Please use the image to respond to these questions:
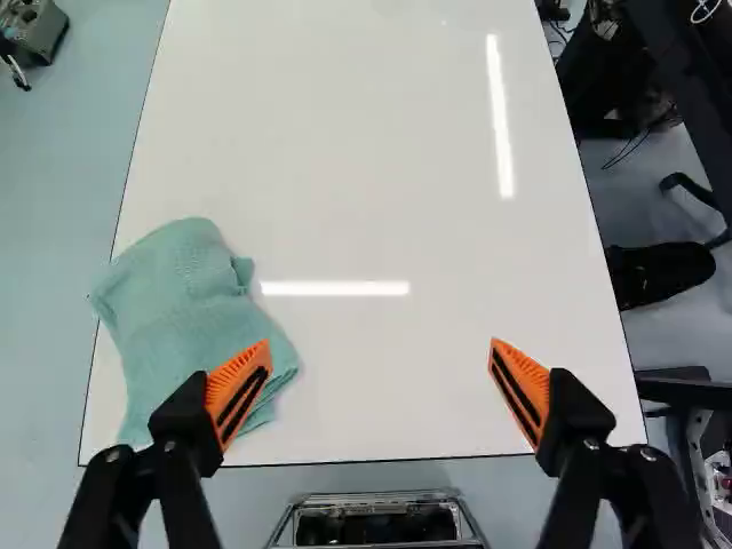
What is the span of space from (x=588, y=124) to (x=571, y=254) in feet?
4.534

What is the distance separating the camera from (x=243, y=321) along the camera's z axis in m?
0.281

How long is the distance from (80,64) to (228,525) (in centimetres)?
231.4

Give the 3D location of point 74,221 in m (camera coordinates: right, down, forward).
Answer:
(-1.314, -0.280, 1.150)

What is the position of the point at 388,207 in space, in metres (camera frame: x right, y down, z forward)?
(0.015, -0.097, 0.342)

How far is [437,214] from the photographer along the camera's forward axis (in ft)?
1.113

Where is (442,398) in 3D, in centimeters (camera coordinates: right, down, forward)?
(6.9, 11.9, 28.8)

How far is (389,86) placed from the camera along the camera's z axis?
0.386m

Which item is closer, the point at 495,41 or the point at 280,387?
the point at 280,387

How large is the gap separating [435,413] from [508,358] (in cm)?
16.2

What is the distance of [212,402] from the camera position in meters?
0.113

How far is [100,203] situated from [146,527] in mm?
1285

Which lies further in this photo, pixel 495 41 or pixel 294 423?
pixel 495 41

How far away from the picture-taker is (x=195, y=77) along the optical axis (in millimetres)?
395

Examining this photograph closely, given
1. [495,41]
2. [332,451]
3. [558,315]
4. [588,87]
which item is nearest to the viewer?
[332,451]

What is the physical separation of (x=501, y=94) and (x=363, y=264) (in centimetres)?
31.5

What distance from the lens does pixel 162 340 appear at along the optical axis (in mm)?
256

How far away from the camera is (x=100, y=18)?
144.5cm

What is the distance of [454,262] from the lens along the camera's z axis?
0.324 metres

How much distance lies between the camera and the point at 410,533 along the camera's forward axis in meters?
0.825

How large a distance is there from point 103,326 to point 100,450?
5.23 inches

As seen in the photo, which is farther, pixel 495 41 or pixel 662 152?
pixel 662 152

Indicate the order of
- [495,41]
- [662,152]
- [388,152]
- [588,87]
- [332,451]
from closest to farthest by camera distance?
[332,451], [388,152], [495,41], [588,87], [662,152]
